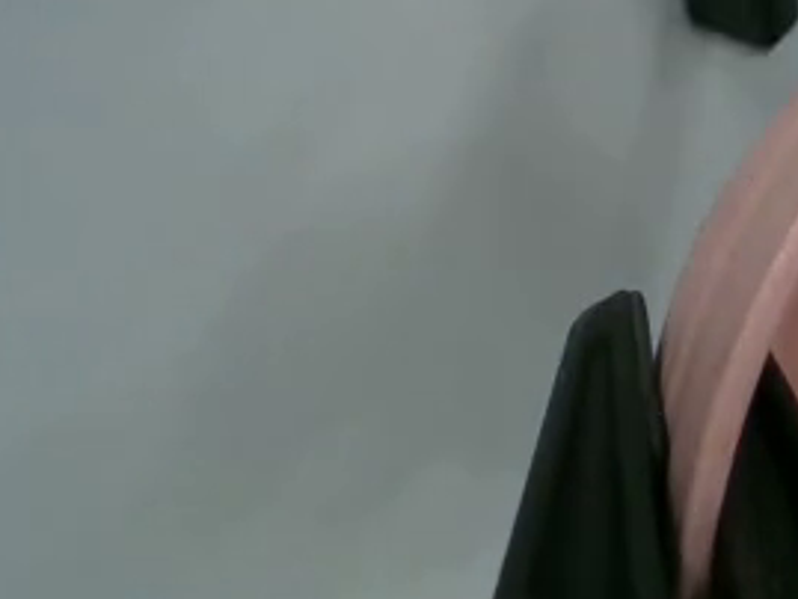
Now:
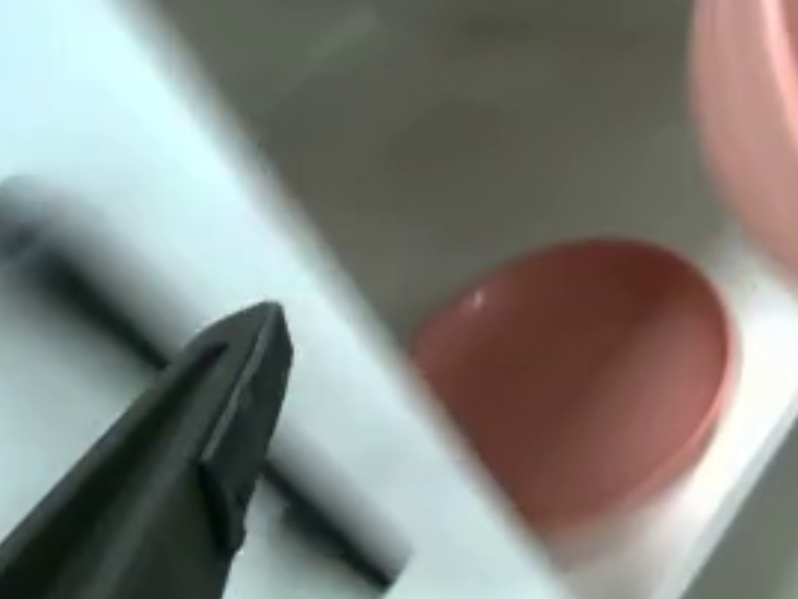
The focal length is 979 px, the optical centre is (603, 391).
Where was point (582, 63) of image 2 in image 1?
out of view
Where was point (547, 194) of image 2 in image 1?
out of view
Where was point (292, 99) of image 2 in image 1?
out of view
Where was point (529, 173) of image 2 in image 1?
out of view
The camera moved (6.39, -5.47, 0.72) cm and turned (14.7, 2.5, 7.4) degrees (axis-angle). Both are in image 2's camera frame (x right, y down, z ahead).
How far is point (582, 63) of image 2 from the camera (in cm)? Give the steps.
Same point in image 1: out of view, so can't triangulate
Depth: about 63.2 cm
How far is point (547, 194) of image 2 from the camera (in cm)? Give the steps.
Same point in image 1: out of view, so can't triangulate
Depth: about 56.4 cm
